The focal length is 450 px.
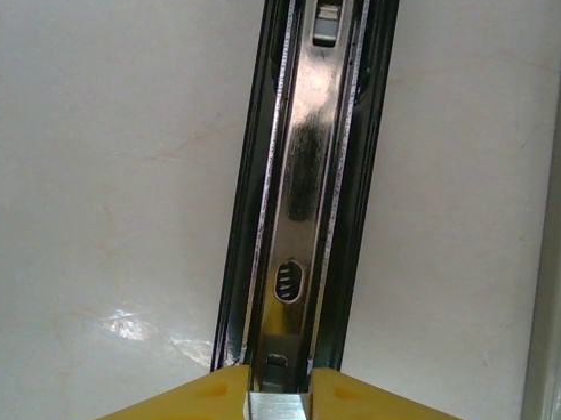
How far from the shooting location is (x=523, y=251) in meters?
0.12

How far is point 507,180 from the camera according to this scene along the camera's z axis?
0.12 m

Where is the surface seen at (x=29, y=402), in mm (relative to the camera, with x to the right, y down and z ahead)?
(-81, 62, 139)

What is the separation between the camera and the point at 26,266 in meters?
0.13

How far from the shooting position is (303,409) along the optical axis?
0.10 metres

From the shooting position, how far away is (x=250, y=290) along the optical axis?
0.323 feet

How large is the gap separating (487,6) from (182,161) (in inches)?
3.46

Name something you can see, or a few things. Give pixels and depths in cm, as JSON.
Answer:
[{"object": "stapler", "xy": [307, 185], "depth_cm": 9.7}]

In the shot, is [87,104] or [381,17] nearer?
[381,17]

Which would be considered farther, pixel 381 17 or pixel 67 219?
pixel 67 219

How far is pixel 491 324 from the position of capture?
123 mm

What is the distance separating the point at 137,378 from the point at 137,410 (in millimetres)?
70

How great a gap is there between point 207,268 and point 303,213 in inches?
1.72

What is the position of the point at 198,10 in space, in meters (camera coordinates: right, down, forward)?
(-0.022, -0.053, 0.120)

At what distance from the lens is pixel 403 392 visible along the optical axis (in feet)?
0.42

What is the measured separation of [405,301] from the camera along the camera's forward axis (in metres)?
0.12

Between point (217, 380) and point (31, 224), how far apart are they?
8.5 centimetres
